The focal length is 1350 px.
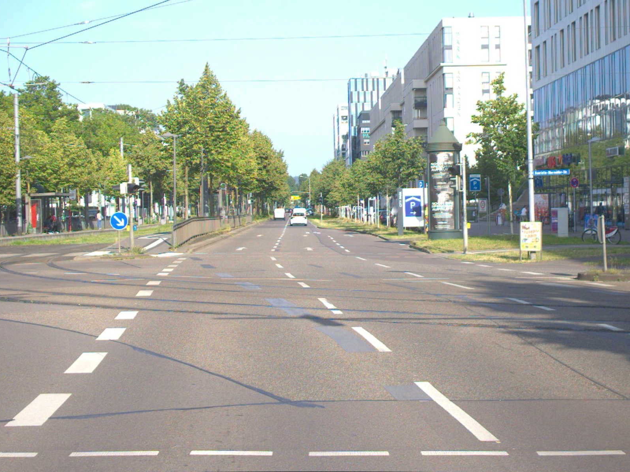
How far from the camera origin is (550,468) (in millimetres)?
7816

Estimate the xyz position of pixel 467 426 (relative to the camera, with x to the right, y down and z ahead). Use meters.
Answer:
(1.03, 1.29, 9.19)

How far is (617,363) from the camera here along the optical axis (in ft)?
41.6

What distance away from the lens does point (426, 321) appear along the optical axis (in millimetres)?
17417

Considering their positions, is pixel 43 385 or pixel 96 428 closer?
pixel 96 428

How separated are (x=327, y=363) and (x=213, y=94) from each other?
62745 millimetres

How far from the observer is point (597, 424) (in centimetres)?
931

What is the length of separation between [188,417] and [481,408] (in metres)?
2.17

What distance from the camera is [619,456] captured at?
8083 mm

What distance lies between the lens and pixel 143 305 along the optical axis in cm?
2067

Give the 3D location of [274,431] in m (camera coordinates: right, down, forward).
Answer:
(-0.27, 1.30, 9.02)

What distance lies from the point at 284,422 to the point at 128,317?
9198 mm

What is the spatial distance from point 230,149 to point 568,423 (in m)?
66.3

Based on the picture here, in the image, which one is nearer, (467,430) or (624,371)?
(467,430)

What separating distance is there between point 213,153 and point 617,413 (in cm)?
6507

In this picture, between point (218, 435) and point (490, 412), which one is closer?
point (218, 435)

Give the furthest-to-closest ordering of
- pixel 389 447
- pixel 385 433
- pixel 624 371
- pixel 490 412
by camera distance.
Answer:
pixel 624 371
pixel 490 412
pixel 385 433
pixel 389 447

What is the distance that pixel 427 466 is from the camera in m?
7.86

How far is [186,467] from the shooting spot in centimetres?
775

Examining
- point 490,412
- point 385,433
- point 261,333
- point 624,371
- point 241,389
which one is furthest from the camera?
point 261,333

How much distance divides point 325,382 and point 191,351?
2793 millimetres

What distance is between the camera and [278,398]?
10.5 meters

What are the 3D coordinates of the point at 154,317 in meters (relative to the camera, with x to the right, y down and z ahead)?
(-2.16, 1.10, 18.17)
